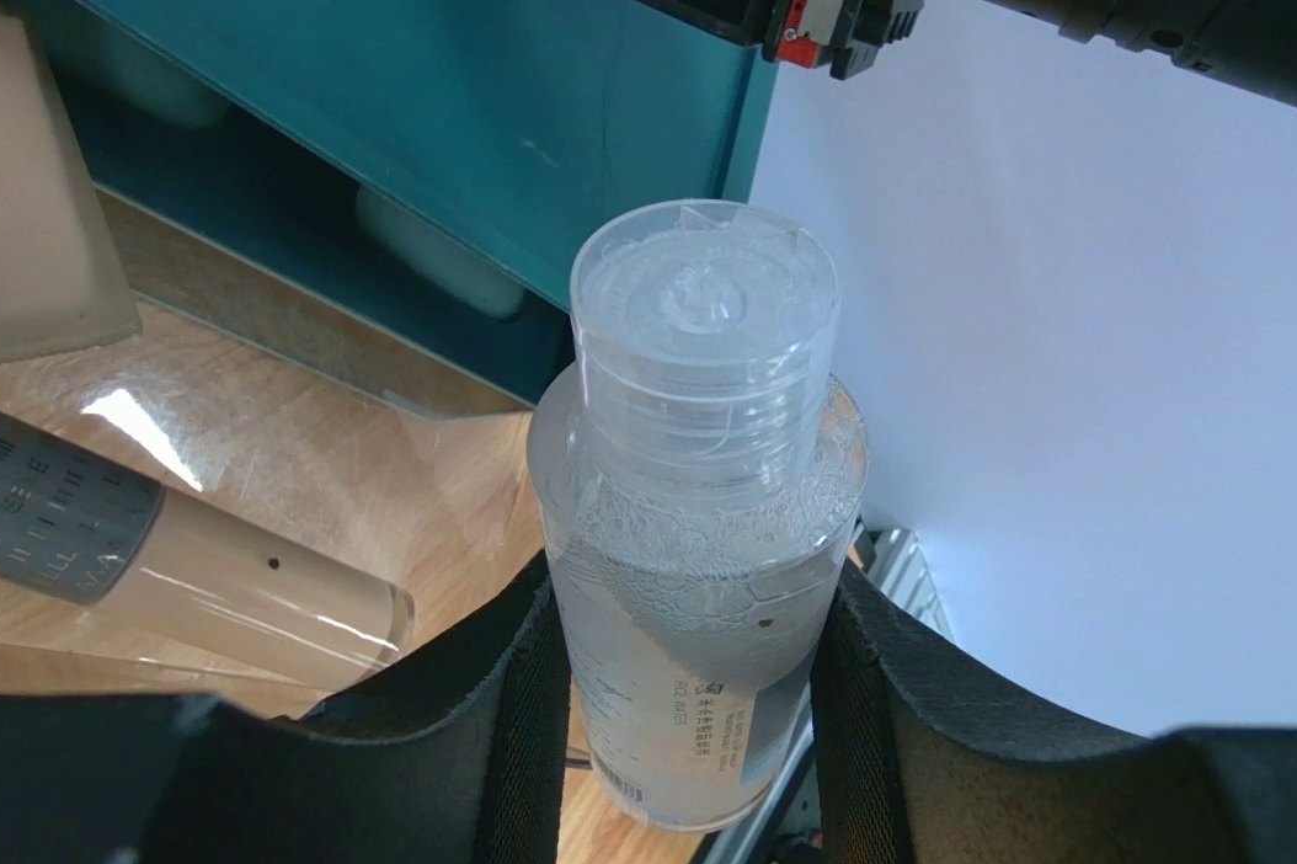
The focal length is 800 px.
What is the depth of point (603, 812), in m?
0.42
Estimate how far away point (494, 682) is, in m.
0.08
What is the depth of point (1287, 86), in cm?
15.7
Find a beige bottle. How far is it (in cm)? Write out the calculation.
Position in the image: (26, 508)
Opposite edges: (114, 613), (168, 488)
Apparent size = √((168 − 114)² + (613 − 488)²) = 136 px
Physical size ≈ 2.9 cm
Distance from the camera = focal length × physical size / apparent size = 800 × 2.9 / 136 = 17.1 cm
